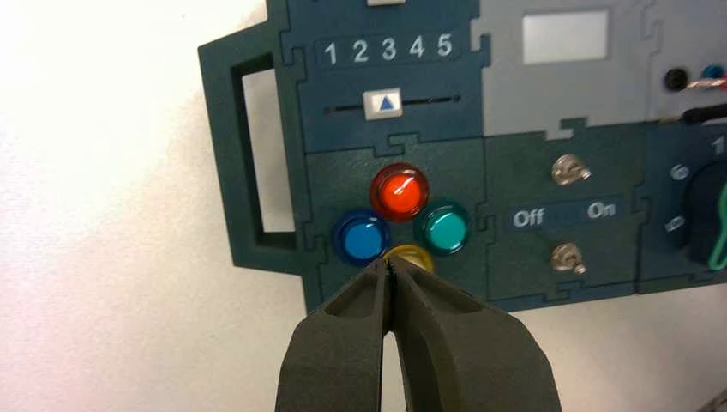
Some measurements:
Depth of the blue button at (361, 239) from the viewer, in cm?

Depth: 20.1 centimeters.

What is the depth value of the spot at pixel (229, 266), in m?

Maybe 0.295 meters.

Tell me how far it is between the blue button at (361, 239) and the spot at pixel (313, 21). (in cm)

Close to 11.3 centimeters.

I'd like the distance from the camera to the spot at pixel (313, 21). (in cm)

Depth: 18.4 centimeters.

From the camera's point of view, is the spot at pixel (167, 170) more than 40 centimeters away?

No.

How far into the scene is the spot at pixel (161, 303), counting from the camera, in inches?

Maybe 11.6 inches.

